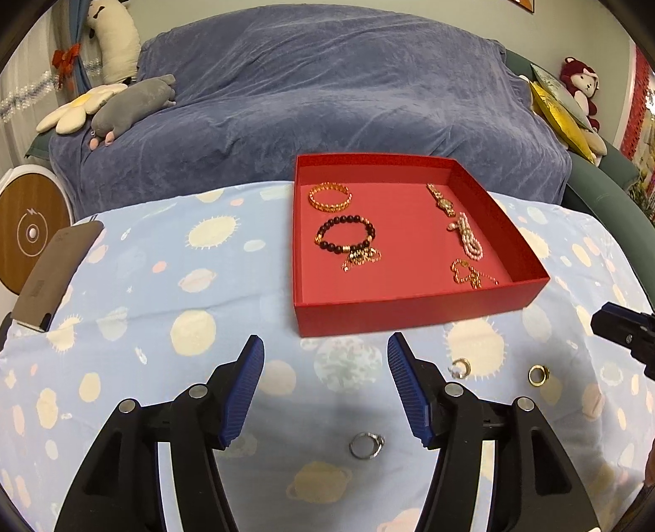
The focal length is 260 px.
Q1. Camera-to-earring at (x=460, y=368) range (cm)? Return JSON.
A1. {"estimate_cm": 18.4}

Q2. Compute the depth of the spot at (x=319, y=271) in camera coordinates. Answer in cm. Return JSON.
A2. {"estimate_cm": 25.3}

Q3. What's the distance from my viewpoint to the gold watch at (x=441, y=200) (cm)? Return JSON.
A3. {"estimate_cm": 33.1}

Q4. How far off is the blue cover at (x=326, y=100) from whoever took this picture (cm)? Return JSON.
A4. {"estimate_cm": 71.7}

